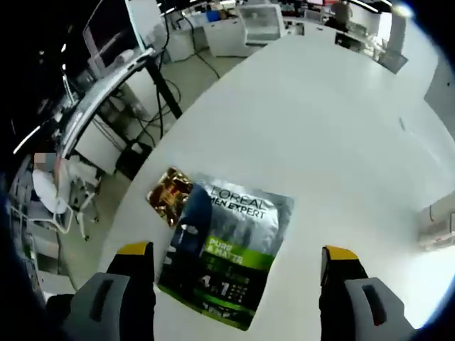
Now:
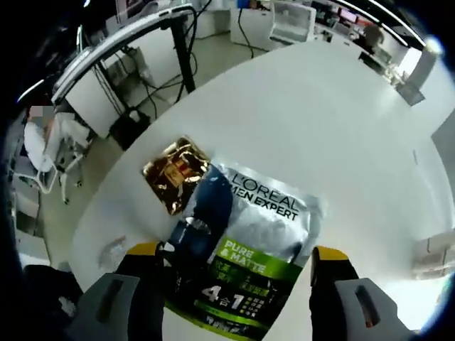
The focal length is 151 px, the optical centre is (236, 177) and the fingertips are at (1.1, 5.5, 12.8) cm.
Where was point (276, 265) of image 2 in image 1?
[252, 256]
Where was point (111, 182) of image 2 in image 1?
[123, 213]
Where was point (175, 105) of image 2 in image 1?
[162, 139]
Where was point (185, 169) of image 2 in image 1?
[176, 191]
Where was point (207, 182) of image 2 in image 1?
[193, 198]
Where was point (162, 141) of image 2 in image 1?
[156, 172]
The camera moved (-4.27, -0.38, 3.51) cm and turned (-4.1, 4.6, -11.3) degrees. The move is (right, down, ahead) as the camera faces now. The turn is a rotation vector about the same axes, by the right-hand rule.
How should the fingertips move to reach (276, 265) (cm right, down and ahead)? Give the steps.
Same point in image 1: (252, 256)
Lens distortion: too large to triangulate
Estimated depth ≈ 10.5 cm
Right of the camera ≈ 3.2 cm
Down from the camera ≈ 7.1 cm
From the fingertips = (right, down, depth) - fingertips = (3.2, 7.1, 10.5) - (1.1, 5.5, 12.8) = (2.1, 1.6, -2.3) cm
Would the fingertips close on that exact spot? maybe
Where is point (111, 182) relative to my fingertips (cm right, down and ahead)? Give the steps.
Same point in image 1: (123, 213)
Lens distortion: too large to triangulate
Estimated depth ≈ 13.4 cm
Right of the camera ≈ -15.0 cm
Down from the camera ≈ 0.6 cm
From the fingertips = (right, down, depth) - fingertips = (-15.0, 0.6, 13.4) - (1.1, 5.5, 12.8) = (-16.1, -4.9, 0.6) cm
Would the fingertips close on that exact spot? no
